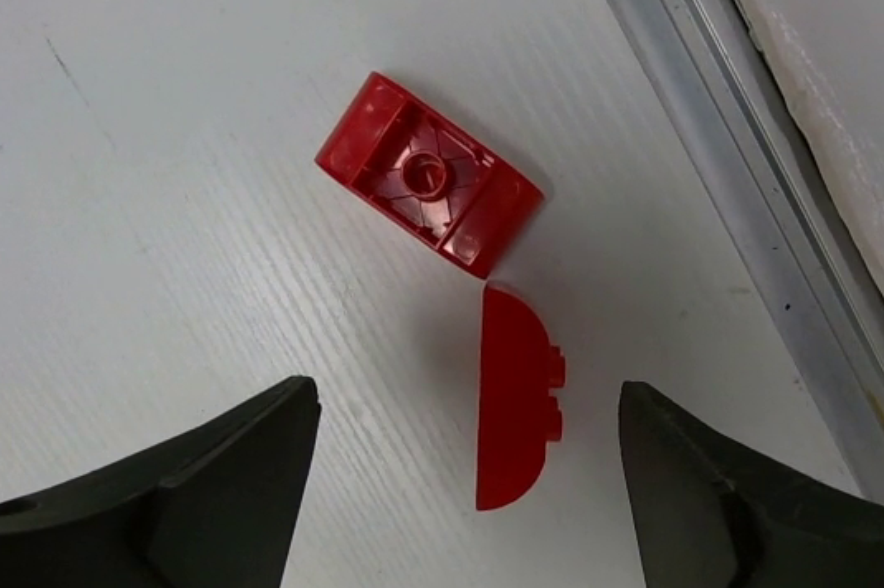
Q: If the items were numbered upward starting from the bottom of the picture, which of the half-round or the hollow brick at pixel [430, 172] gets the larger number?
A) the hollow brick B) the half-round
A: A)
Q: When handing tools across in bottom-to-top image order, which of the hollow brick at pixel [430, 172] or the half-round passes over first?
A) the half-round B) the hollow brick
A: A)
